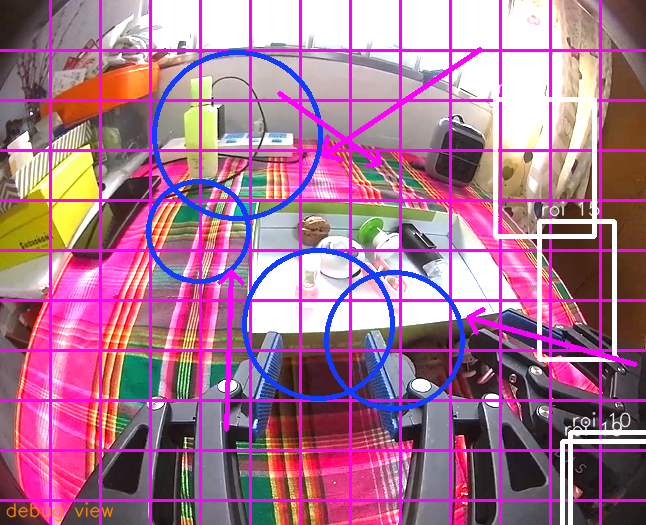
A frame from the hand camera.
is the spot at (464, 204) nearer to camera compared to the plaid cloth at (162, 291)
nope
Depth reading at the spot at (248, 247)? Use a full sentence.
The spot at (248, 247) has a depth from the camera of 232 mm.
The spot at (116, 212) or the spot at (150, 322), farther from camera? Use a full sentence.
Of the spot at (116, 212) and the spot at (150, 322), the camera is farther from the spot at (116, 212).
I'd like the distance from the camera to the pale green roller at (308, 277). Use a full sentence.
From the lens, the pale green roller at (308, 277) is about 190 mm away.
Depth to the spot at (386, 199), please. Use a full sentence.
The distance from the camera to the spot at (386, 199) is 335 mm.
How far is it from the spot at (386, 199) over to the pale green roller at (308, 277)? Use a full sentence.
The pale green roller at (308, 277) lies at a distance from the spot at (386, 199) of about 208 mm.
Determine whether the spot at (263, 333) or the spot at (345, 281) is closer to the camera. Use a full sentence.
Between the spot at (263, 333) and the spot at (345, 281), the one more in the foreground is the spot at (263, 333).
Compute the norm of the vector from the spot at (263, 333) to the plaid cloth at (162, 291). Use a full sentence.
The direct distance between the spot at (263, 333) and the plaid cloth at (162, 291) works out to 117 mm.
